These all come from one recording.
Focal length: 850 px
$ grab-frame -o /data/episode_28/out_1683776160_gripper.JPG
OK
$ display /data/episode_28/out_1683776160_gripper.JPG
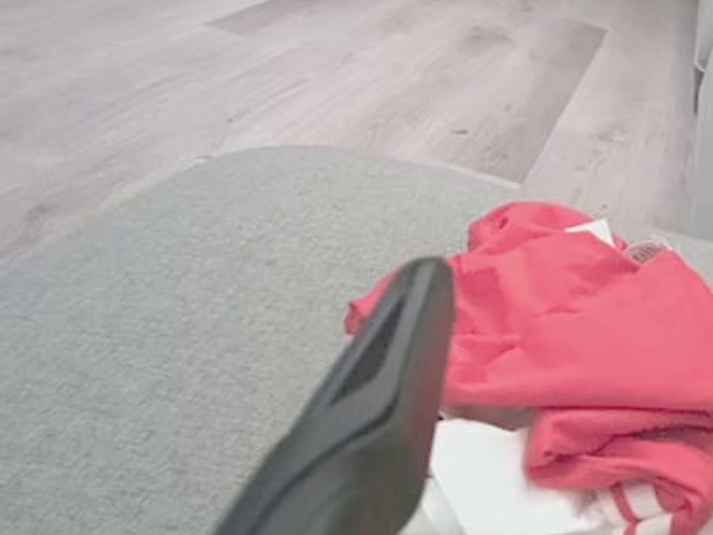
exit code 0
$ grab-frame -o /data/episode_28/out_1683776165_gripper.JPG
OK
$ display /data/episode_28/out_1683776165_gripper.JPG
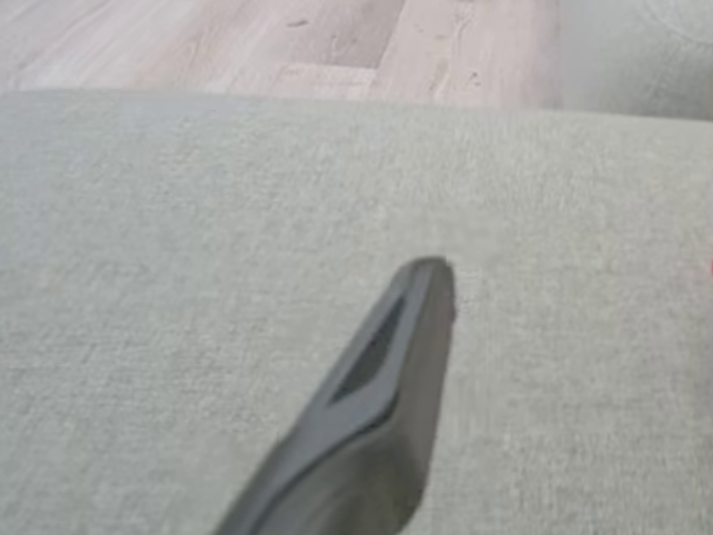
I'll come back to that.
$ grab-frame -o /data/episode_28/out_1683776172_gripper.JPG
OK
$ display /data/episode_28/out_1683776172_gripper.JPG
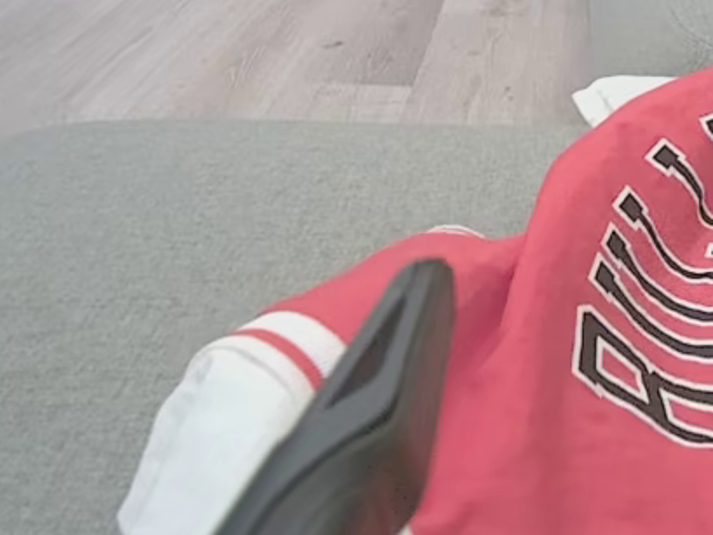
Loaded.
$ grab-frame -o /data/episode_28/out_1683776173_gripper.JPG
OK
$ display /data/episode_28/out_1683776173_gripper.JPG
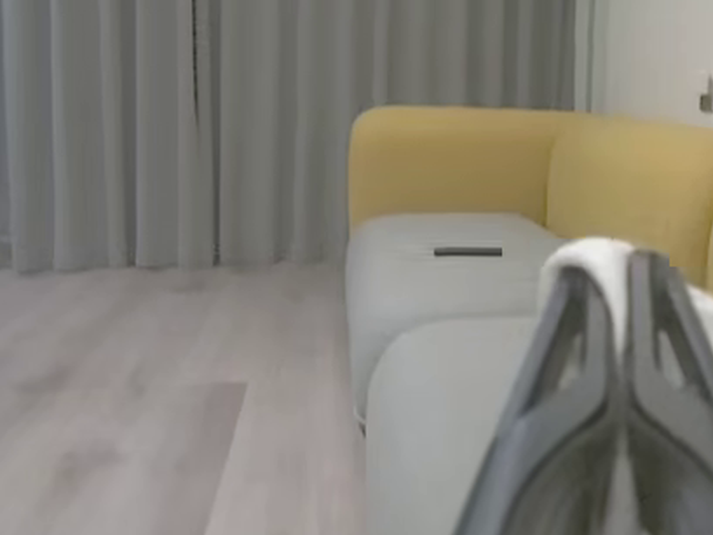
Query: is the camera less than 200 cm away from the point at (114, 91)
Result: no
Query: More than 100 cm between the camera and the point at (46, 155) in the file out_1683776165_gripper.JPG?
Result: no
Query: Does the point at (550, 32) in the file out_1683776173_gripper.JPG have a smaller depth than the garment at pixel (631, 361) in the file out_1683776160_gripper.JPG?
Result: no
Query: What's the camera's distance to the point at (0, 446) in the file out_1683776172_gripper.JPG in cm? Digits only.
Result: 27.2
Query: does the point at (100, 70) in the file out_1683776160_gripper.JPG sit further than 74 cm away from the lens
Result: yes
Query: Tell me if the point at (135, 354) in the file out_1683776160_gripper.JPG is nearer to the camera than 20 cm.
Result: no
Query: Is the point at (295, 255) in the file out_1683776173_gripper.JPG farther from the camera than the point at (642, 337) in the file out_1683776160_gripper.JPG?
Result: yes
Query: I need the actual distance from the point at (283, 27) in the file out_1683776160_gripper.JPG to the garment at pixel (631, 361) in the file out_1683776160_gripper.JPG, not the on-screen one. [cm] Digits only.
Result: 170.5
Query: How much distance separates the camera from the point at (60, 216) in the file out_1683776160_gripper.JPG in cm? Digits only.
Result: 114.6
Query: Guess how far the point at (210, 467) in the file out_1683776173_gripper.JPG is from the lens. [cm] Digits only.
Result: 182.9
